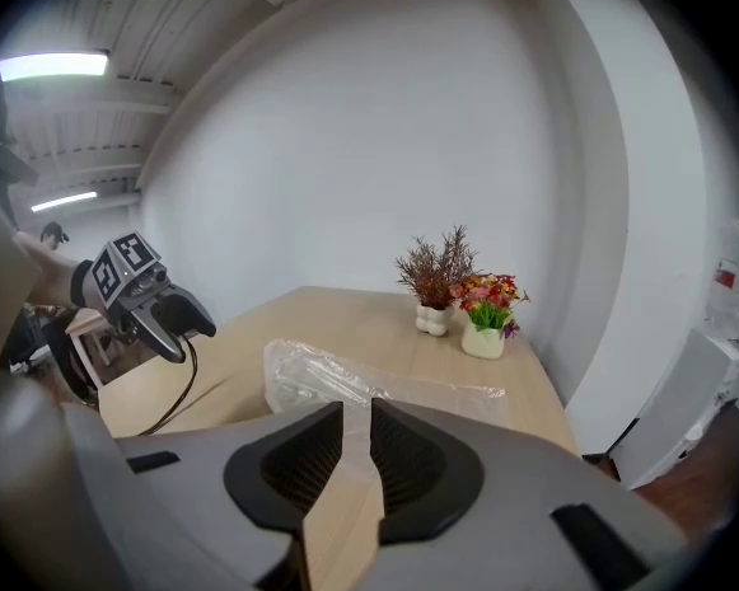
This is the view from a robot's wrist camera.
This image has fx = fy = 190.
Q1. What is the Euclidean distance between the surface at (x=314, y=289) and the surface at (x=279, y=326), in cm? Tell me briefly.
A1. I get 41.7 cm.

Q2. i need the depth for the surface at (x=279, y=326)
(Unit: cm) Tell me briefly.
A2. Around 59.7 cm.

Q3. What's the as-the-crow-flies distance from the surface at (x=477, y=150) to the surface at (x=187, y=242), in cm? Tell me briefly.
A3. Estimated: 228.0 cm.

